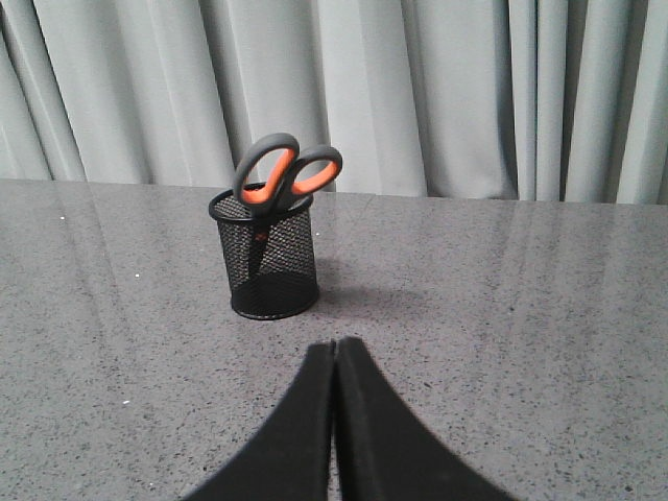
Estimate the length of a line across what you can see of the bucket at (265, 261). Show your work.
Real size: about 7.4 cm
Opposite edges: (224, 256), (312, 250)
Apparent size = sqrt((312 - 224)^2 + (256 - 250)^2) = 88 px
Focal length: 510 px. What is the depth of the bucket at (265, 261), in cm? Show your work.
Distance from the camera = focal length * real size / apparent size = 510 * 7.4 / 88 = 42.9 cm
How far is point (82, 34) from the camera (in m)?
0.73
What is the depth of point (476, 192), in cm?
69.9
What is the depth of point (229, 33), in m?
0.70
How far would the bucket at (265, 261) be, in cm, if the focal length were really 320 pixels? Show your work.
Distance from the camera = focal length * real size / apparent size = 320 * 7.4 / 88 = 26.9 cm
